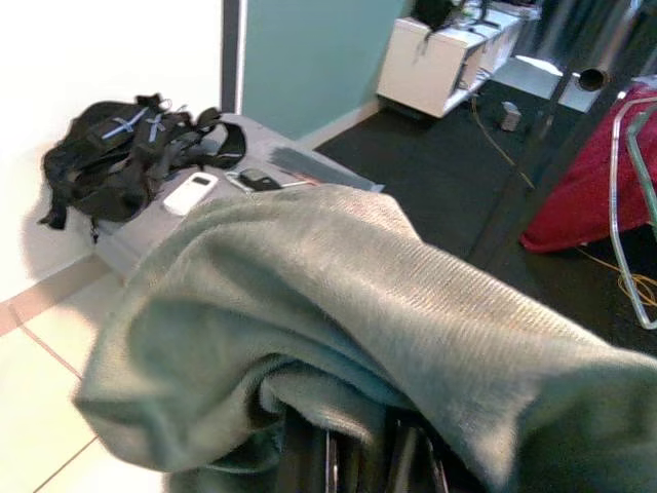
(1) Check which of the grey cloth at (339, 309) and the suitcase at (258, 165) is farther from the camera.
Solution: suitcase
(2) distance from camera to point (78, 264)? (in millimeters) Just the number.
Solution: 1004
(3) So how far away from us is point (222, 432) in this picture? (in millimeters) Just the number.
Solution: 94
